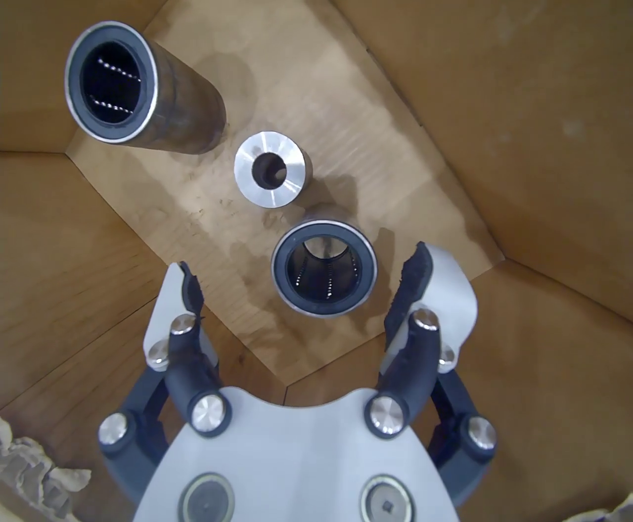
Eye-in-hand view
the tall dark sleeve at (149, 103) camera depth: 9.6 cm
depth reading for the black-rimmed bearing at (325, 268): 16.1 cm
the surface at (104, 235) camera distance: 16.8 cm
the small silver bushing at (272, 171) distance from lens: 14.3 cm
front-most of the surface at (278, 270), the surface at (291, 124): The surface at (278, 270)
